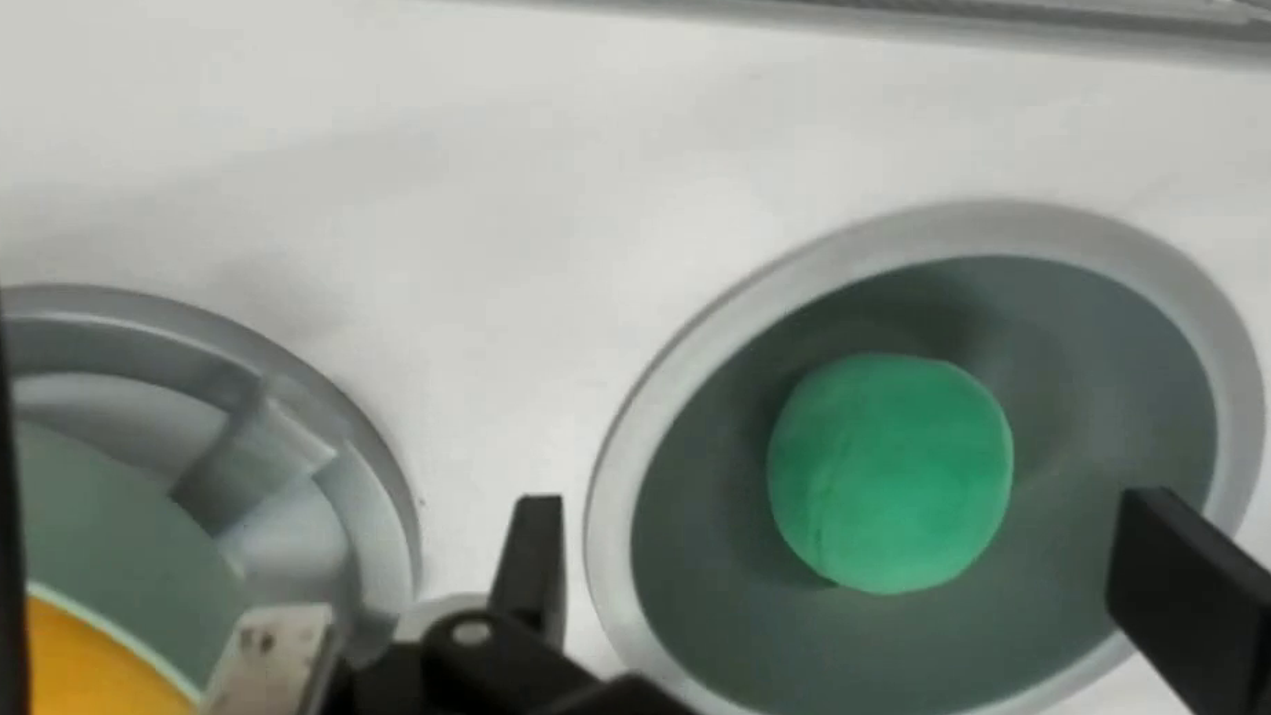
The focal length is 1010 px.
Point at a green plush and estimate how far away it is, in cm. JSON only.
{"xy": [891, 434], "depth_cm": 25.6}
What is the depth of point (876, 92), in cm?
19.0
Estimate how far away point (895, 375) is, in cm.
25.8
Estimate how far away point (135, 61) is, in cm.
17.3
